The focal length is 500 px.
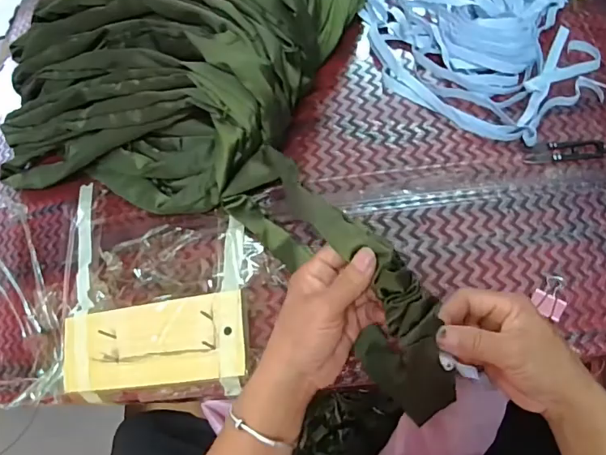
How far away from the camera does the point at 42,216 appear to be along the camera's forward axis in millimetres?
574

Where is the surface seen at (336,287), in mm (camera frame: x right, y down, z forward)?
(24, 42, 355)

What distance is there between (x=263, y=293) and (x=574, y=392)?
29.3 centimetres

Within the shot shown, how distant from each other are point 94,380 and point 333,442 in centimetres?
30.0

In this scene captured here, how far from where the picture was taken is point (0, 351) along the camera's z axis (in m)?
0.510

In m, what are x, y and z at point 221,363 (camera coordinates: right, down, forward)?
(-0.073, 0.122, 0.434)

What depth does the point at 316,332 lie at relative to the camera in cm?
34.7

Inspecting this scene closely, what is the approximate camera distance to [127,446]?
0.514 m

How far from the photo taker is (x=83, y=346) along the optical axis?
1.533ft

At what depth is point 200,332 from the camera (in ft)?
1.480

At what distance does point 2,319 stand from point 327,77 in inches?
19.10

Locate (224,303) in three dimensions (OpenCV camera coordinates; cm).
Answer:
(-7.3, 7.0, 45.8)

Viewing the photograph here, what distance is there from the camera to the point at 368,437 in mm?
574

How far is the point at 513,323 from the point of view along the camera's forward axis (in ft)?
1.090

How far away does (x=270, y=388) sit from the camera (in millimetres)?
347
